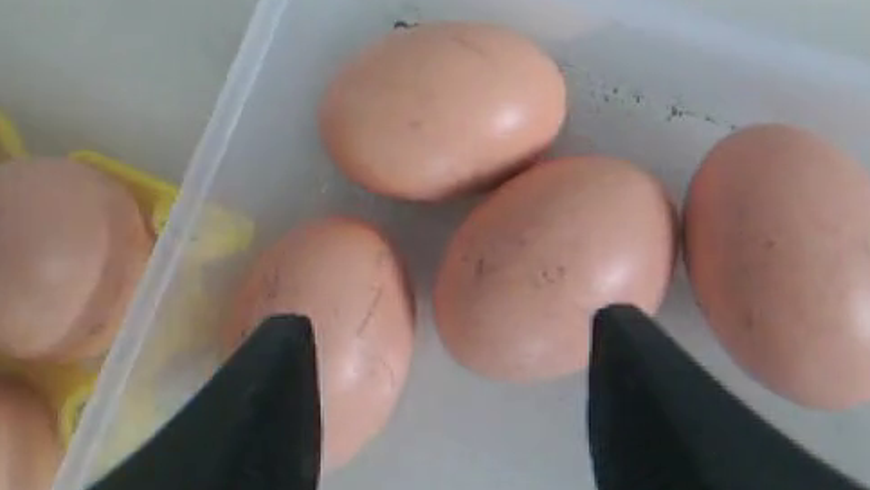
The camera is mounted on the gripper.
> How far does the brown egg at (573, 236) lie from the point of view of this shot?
7.1 inches
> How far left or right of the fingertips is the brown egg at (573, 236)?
right: 1.0 inches
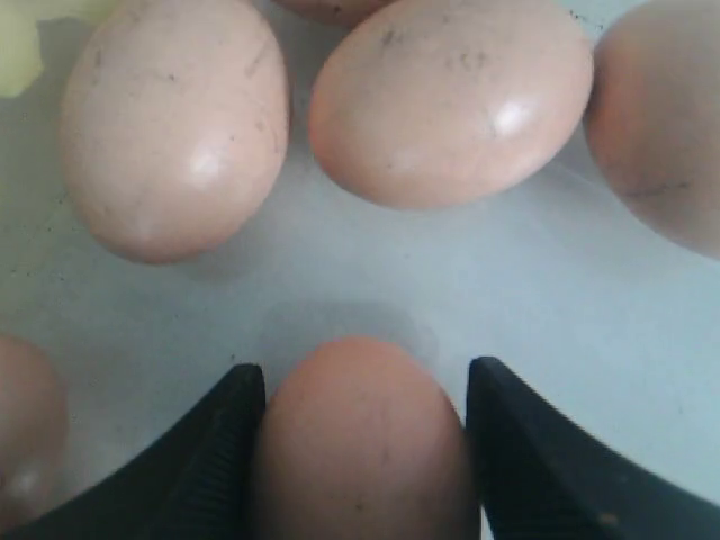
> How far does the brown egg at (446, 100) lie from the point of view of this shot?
3.7 inches
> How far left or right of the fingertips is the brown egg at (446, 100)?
right: 0.5 inches
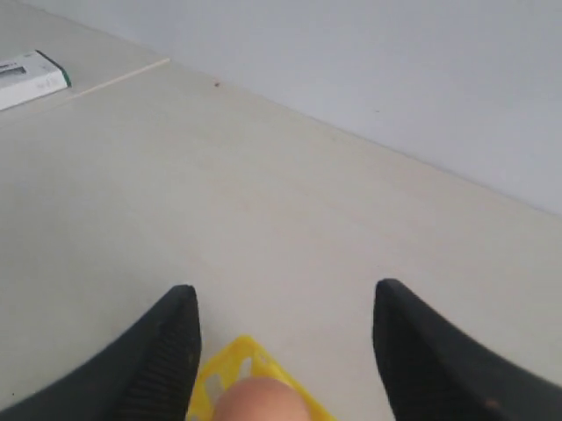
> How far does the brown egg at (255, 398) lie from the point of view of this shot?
7.2 inches
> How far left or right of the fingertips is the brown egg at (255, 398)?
left: 0.4 inches
